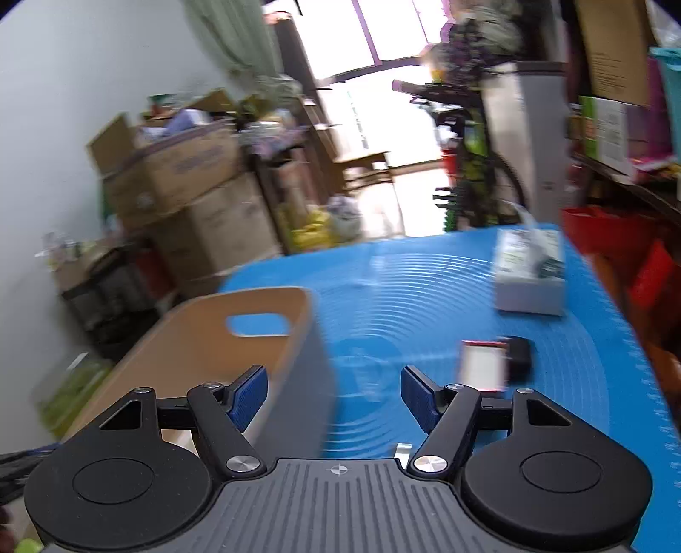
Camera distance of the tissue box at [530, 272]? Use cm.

approximately 30.9 centimetres

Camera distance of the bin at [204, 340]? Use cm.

approximately 36.3 centimetres

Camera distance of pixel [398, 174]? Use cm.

approximately 283.6 centimetres

